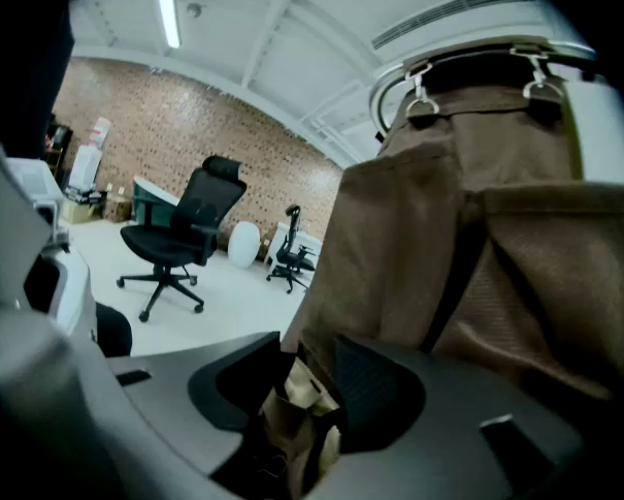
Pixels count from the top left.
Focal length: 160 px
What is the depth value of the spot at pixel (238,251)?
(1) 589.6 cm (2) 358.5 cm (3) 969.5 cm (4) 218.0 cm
4
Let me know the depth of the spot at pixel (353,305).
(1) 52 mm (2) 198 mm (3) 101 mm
3
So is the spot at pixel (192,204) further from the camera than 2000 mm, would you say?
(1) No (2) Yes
1
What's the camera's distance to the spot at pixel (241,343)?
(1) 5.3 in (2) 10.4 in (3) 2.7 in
3
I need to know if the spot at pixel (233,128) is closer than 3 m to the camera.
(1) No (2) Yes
2
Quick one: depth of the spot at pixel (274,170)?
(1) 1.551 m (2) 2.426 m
2
